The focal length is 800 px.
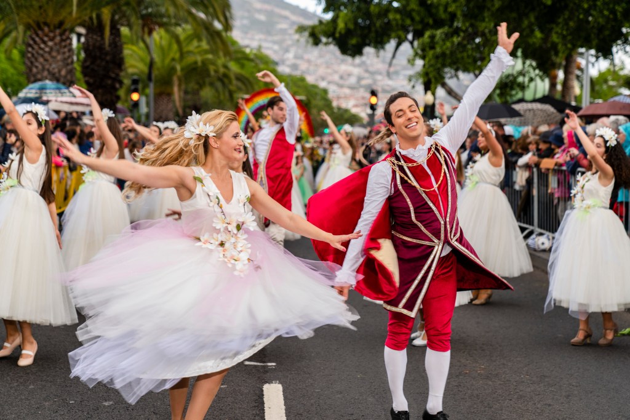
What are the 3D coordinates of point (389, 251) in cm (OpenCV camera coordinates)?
(46, 26, 493)

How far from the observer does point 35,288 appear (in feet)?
21.2

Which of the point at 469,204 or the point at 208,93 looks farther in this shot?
the point at 208,93

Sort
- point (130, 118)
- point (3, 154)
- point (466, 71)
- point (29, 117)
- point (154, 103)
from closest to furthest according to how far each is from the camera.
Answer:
1. point (29, 117)
2. point (130, 118)
3. point (3, 154)
4. point (466, 71)
5. point (154, 103)

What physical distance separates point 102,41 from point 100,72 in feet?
3.34

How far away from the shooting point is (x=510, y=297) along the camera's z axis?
32.1ft

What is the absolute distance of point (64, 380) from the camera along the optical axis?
5.97 m

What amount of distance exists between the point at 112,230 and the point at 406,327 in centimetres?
488

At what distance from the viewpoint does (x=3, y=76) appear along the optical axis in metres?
46.6

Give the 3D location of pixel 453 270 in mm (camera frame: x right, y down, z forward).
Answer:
(882, 381, 5094)

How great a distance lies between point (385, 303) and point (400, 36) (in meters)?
27.6

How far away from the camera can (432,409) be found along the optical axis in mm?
4859

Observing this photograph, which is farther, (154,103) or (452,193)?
(154,103)

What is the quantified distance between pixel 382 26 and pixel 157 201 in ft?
74.6

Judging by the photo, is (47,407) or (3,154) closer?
(47,407)

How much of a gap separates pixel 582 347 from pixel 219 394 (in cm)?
346

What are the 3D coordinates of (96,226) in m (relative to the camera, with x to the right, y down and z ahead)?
(-2.41, 0.19, 8.84)

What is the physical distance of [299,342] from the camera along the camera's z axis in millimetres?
7426

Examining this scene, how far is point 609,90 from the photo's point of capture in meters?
72.3

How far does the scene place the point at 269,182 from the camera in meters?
10.1

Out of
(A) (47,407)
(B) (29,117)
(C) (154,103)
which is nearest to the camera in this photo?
(A) (47,407)

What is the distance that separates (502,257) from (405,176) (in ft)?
15.7

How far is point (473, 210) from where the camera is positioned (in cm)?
938
